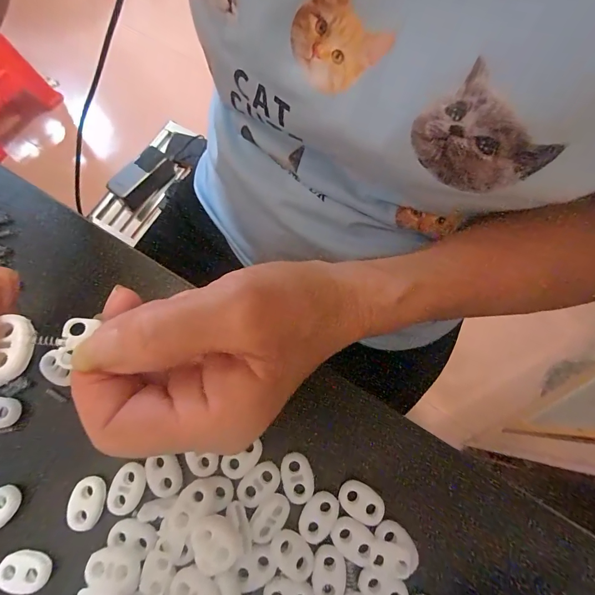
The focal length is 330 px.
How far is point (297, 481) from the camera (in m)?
0.160
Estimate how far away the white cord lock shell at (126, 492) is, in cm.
16.0
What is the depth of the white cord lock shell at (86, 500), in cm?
16.0
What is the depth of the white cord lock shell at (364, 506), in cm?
15.7
